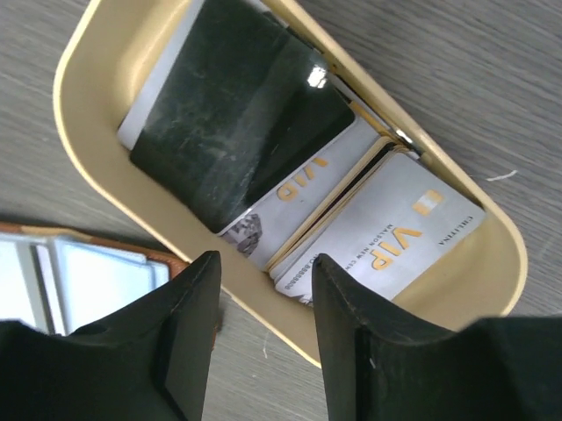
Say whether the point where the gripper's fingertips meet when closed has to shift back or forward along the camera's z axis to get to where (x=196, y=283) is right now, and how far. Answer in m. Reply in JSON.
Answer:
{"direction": "back", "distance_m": 0.043}

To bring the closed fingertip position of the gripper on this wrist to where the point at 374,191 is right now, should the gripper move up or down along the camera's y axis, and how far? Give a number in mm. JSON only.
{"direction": "up", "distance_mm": 28}

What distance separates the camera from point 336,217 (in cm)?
16.6

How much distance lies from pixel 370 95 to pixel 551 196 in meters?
0.10

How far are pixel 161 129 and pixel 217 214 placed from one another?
0.148 feet

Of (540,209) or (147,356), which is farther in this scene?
(540,209)

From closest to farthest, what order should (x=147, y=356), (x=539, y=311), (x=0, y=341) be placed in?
1. (x=0, y=341)
2. (x=147, y=356)
3. (x=539, y=311)

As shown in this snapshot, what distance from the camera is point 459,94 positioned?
15.8 centimetres

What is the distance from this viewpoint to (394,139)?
154mm

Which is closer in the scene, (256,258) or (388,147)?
(388,147)

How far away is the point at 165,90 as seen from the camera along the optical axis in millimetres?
157

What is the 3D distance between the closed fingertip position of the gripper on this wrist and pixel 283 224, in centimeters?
3.0

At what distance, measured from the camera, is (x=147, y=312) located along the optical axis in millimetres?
85

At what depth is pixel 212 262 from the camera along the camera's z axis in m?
0.13

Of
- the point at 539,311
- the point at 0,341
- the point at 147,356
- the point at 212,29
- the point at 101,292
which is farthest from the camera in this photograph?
the point at 101,292

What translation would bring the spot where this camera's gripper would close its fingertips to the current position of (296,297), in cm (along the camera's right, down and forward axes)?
(1.4, 2.2, 3.5)

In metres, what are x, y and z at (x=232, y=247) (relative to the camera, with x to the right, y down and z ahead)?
(-0.024, 0.018, 0.183)

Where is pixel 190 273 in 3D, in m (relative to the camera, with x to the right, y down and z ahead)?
(-0.028, 0.020, 0.117)

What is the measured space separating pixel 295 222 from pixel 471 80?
9.3cm

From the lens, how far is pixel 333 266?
12.6cm

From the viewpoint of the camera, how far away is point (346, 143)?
0.510 feet

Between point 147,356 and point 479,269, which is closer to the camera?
point 147,356

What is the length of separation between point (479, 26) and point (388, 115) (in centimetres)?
4.9

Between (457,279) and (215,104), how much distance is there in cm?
13.6

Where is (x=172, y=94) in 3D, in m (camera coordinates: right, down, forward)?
(-0.045, -0.048, 0.157)

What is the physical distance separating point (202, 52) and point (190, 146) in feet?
0.13

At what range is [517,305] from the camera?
0.19m
